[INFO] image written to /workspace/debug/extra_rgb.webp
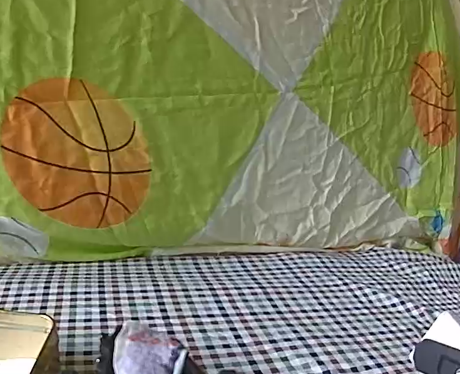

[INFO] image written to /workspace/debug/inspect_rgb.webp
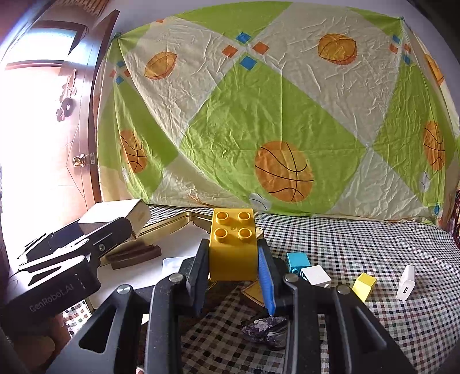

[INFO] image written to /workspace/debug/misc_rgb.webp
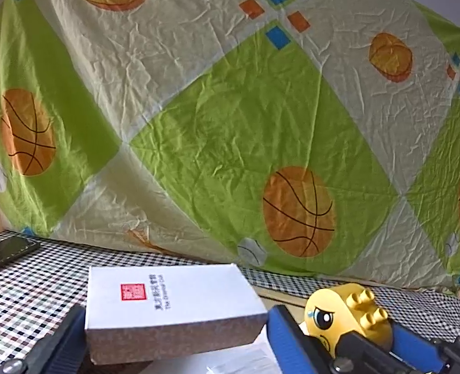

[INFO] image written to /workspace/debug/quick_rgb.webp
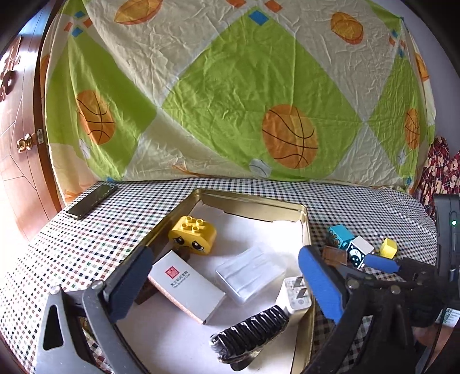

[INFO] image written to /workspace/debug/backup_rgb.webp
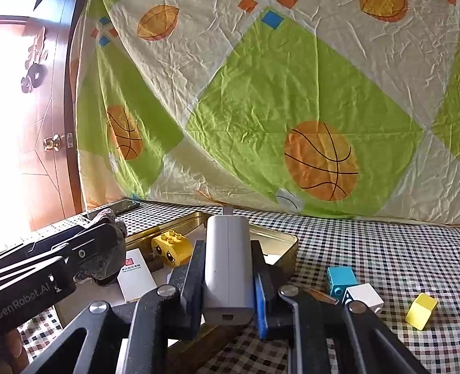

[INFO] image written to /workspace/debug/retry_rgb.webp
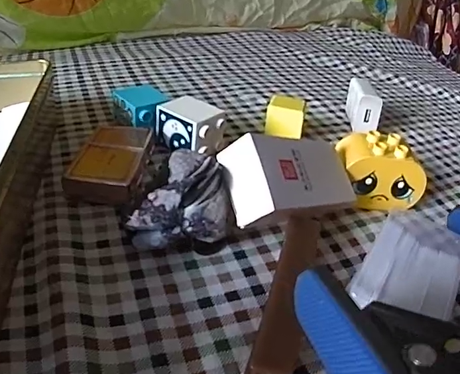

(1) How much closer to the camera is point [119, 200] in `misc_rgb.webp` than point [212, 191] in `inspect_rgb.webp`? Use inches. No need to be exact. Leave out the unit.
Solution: 3
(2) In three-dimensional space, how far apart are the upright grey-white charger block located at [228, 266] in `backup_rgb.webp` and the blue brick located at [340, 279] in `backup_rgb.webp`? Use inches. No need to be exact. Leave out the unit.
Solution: 8
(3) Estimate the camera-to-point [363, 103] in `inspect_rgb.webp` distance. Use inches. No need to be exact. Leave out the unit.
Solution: 13
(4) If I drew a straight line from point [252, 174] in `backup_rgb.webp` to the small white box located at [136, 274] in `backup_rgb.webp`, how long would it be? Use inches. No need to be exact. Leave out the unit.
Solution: 13
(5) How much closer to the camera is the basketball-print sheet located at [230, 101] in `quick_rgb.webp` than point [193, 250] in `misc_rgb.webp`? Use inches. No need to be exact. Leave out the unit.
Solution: 6
